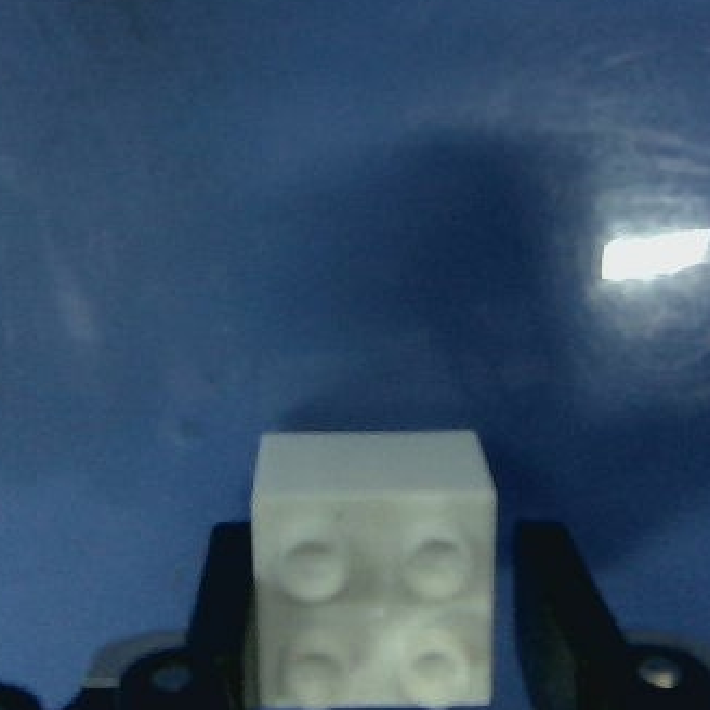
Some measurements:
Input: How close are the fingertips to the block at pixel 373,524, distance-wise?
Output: 3.1 centimeters
